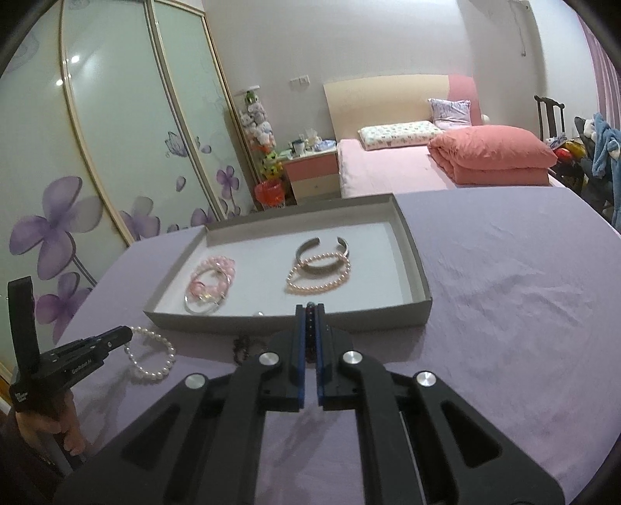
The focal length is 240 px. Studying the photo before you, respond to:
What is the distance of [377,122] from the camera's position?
1809mm

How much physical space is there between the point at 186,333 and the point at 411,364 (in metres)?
0.24

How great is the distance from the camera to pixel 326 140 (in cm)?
197.7

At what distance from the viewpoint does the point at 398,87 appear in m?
1.59

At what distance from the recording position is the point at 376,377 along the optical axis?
66 mm

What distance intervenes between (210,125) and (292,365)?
6.486 feet

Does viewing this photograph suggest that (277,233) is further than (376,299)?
Yes

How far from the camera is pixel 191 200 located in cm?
137.5

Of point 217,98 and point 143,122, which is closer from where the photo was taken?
point 143,122

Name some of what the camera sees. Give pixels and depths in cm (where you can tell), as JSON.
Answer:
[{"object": "peach pearl bracelet", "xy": [318, 281]}, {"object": "grey tray", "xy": [417, 272], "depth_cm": 21.6}, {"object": "dark bead bracelet", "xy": [244, 347]}, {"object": "dark red bead strand", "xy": [309, 334]}, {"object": "metal cuff", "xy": [301, 249], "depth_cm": 31.3}, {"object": "tablecloth", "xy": [504, 310], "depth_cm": 16.7}]

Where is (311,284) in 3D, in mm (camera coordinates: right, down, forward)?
(2, 35, 268)

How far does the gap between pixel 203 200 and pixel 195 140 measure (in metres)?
0.43

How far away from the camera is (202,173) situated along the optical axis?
57.52 inches

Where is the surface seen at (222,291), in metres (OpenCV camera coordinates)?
(-0.110, 0.048, 0.285)

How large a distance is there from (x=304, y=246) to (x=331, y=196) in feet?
5.88

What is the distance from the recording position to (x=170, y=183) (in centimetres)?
118.3

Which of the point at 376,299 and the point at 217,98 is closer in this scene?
the point at 376,299

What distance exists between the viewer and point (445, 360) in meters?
0.16
